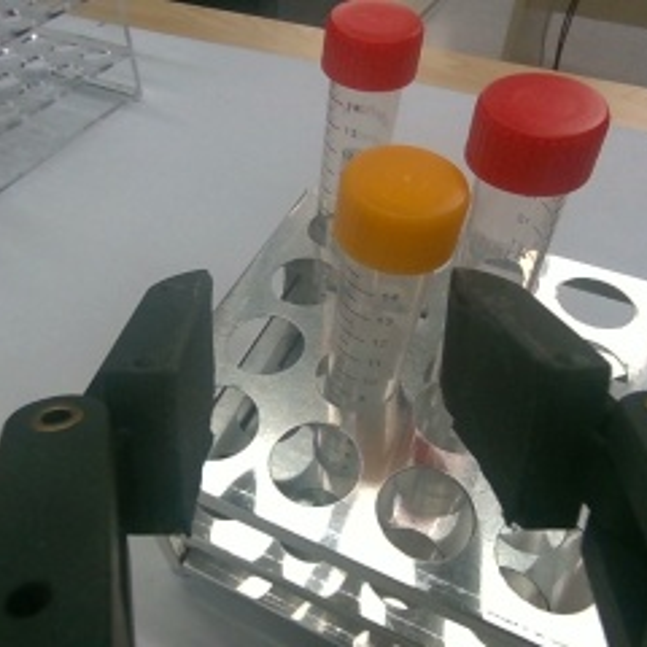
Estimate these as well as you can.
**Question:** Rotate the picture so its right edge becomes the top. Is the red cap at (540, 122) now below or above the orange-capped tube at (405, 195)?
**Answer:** above

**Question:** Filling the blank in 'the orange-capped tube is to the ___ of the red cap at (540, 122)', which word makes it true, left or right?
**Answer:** left

